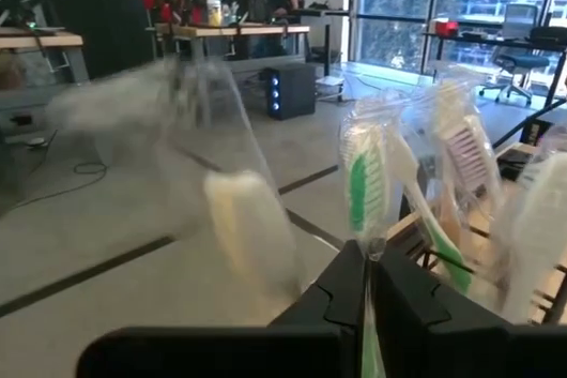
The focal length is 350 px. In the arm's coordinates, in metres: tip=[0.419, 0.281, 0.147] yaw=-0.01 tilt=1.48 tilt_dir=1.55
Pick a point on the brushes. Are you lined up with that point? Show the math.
Brushes: at (369, 191)
Where the gripper would land if lowered vertically: below the picture
Error right in the picture ≈ -0.003 m
Error up in the picture ≈ -0.007 m (measured in the arm's xy plane; from this camera angle, the point appears above the landing spot)
Picture right, in the arm's axes = (cos(yaw), sin(yaw)) = (cos(-0.01), sin(-0.01)) = (1.000, -0.010)
Picture up, in the arm's axes = (-sin(yaw), cos(yaw)) = (0.010, 1.000)
Move = error right × picture right + error up × picture up = -0.003 × (1.000, -0.010) + (-0.007) × (0.010, 1.000) = (-0.003, -0.007) m
Target = tip + move = (0.419, 0.281) + (-0.003, -0.007) = (0.416, 0.274) m
Distance to move = √((-0.003)² + (-0.007)²) = 0.008 m
Lined up (within 0.02 m)? 0.008 < 0.02, so yes
